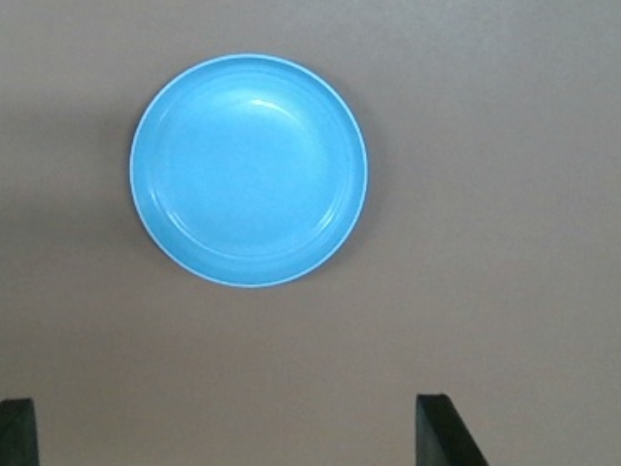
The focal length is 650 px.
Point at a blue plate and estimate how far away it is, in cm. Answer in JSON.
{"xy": [250, 150], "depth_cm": 55.0}
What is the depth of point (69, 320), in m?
0.590
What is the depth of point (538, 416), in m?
0.594
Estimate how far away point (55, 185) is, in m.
0.565
